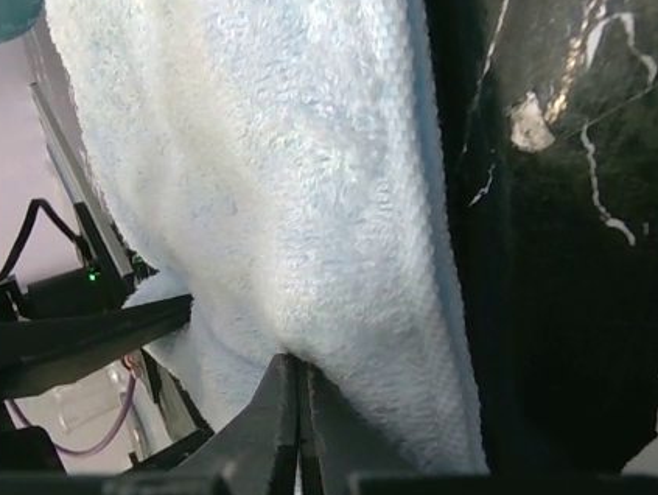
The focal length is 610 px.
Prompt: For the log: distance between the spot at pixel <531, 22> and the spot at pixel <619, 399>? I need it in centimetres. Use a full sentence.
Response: The actual distance between the spot at pixel <531, 22> and the spot at pixel <619, 399> is close to 4.2 cm.

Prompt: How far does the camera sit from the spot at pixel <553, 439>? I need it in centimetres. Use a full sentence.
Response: Along the camera's viewing axis, the spot at pixel <553, 439> is 8.1 cm out.

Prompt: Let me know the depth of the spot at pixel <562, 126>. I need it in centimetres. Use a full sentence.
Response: From where the picture was taken, the spot at pixel <562, 126> is about 6.5 cm away.

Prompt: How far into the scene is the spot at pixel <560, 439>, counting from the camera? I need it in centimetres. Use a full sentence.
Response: The spot at pixel <560, 439> lies at roughly 7.9 cm from the camera.

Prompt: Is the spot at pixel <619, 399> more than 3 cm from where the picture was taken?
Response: yep

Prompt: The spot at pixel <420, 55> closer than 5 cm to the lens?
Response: nope

